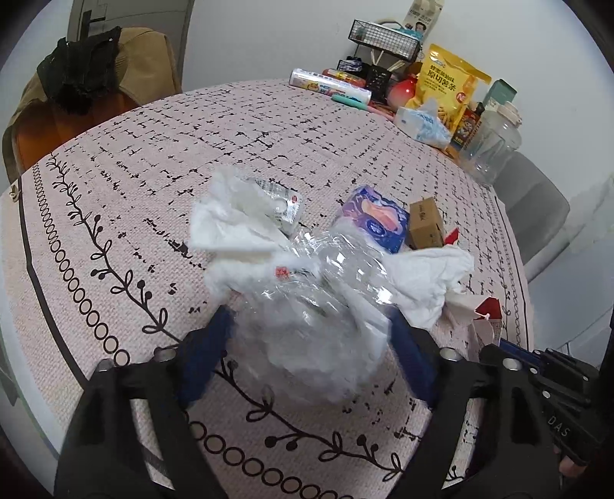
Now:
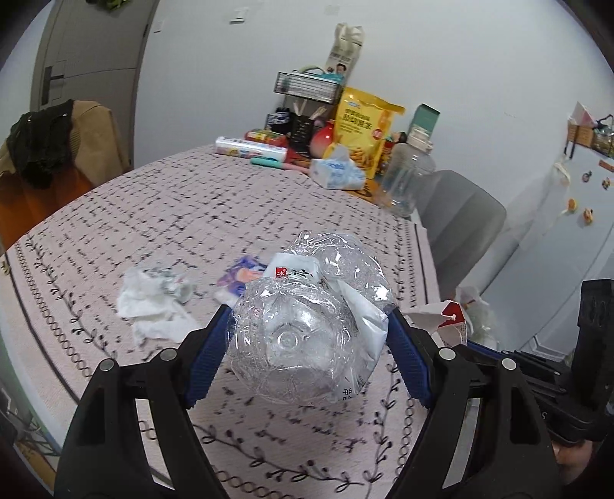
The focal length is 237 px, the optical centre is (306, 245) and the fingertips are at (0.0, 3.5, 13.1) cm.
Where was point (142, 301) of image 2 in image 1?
[234, 225]
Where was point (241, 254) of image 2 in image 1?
[352, 185]
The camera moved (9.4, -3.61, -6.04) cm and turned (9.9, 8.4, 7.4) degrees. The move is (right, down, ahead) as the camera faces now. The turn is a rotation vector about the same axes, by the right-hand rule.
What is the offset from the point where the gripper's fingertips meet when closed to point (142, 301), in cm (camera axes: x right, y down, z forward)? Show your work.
In image 1: (234, 225)
Lens distortion: too large to triangulate
Depth by eye ~ 16.9 cm
Right of the camera ~ -14.6 cm
Down from the camera ~ 4.9 cm
Offset = (right, down, depth) - fingertips = (-14.6, 4.9, 16.9) - (0.0, 3.5, 13.1) = (-14.6, 1.4, 3.8) cm
If I closed now, would that point be between the fingertips? no
